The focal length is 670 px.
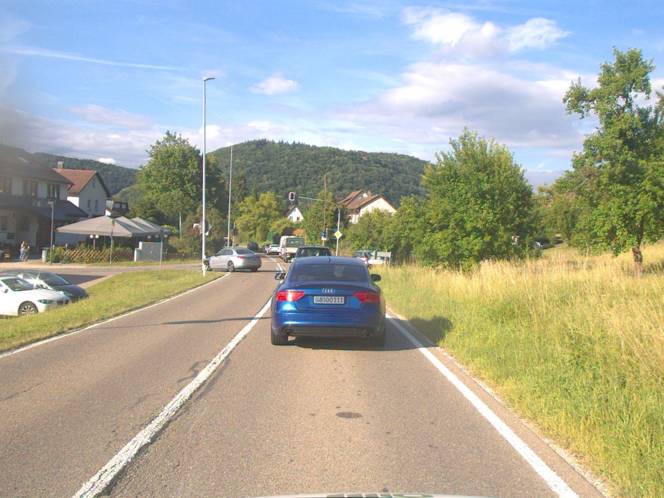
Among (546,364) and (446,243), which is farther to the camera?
(446,243)

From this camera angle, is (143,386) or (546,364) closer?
(143,386)

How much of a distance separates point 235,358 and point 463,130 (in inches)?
949

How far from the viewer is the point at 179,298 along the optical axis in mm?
19945

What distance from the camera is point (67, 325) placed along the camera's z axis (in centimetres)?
1276

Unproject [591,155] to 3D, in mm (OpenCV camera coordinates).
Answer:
(9414, -3242, 24086)

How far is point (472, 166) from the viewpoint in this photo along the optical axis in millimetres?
29698

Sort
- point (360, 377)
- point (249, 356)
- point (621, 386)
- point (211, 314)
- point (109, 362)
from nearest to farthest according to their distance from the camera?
point (621, 386) < point (360, 377) < point (109, 362) < point (249, 356) < point (211, 314)

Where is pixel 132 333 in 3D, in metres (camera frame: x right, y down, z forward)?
(-3.47, 1.41, 11.72)

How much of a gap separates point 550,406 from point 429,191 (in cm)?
2567

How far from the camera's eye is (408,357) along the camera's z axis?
955cm

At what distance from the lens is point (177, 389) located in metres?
7.20

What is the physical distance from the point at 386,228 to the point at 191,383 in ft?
183

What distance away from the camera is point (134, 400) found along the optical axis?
22.1ft

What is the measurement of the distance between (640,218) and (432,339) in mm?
15418

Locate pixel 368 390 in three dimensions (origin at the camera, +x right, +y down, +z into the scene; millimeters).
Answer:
(393, 1460, 7268)

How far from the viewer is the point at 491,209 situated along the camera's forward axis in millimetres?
29510

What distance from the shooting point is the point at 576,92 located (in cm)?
2477

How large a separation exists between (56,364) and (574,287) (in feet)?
40.8

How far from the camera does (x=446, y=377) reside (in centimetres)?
798

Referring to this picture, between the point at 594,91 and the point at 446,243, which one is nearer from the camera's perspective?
the point at 594,91

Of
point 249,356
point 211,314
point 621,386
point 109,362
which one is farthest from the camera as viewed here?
point 211,314

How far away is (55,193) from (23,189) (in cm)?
679
